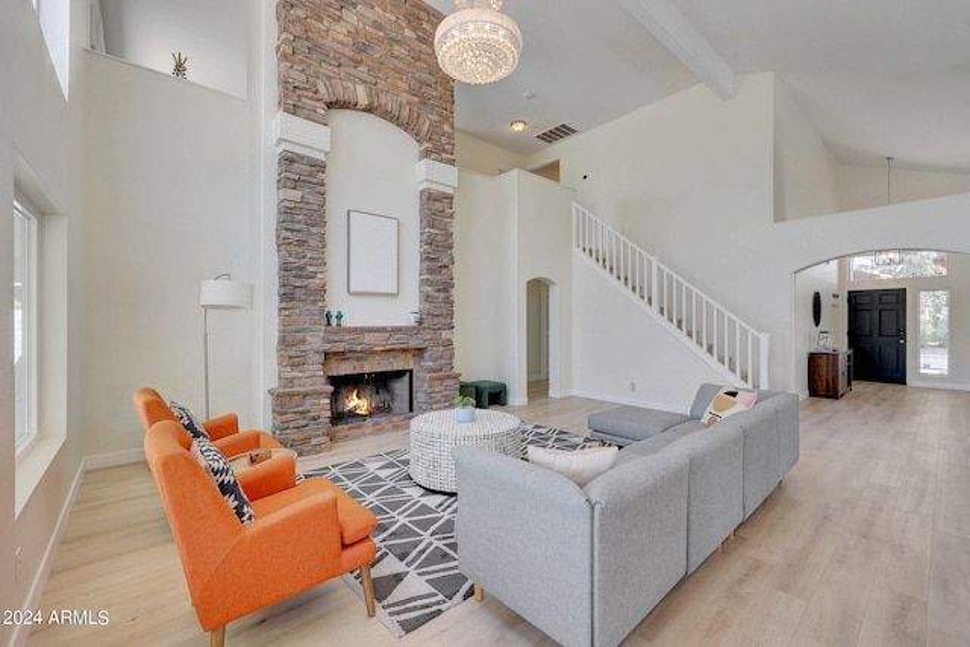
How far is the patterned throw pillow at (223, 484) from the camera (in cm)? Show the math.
Edges: (197, 438), (254, 520)
True size ~ 43.2 cm
Size in the image = sqrt((254 - 197)**2 + (520 - 438)**2) = 100 px
Focal length ~ 420 px
Distance = focal length * true size / size in the image = 420 * 43.2 / 100 = 181.4 cm
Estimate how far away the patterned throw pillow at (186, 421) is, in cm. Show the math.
Edges: (172, 401), (204, 440)
True size ~ 30.3 cm
Size in the image = sqrt((204 - 172)**2 + (440 - 401)**2) = 50 px
Distance = focal length * true size / size in the image = 420 * 30.3 / 50 = 254.5 cm
